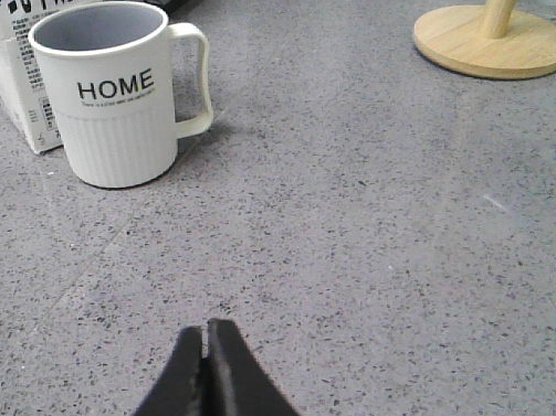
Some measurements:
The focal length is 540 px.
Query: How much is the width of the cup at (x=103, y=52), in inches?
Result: 3.9 inches
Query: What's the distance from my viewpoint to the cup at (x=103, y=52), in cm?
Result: 28.1 centimeters
